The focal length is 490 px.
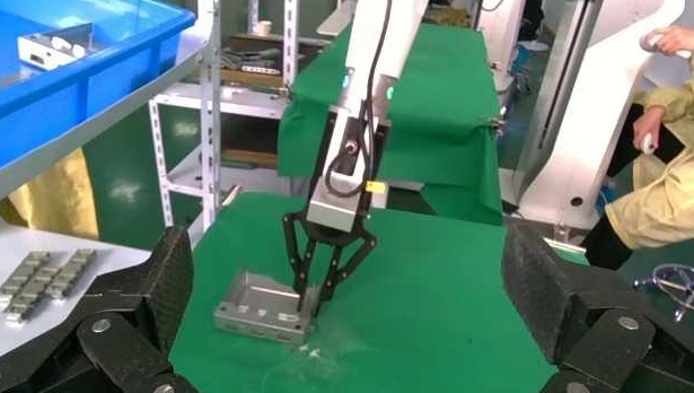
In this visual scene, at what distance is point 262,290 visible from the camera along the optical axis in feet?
1.845

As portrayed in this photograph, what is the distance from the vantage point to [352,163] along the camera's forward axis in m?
0.476

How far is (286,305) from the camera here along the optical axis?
0.548m

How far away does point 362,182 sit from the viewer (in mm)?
478
